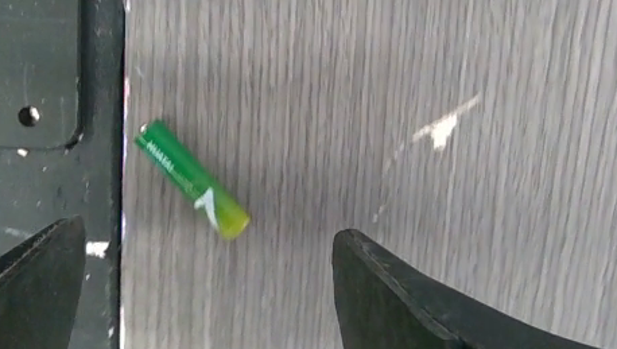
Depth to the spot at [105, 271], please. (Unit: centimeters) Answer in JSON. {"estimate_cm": 18.2}
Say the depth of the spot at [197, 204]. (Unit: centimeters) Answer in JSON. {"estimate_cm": 17.4}
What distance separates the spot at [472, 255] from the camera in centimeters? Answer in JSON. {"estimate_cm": 20.0}
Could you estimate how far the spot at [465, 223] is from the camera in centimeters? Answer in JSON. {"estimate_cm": 19.8}
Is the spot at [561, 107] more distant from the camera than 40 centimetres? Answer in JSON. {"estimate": false}
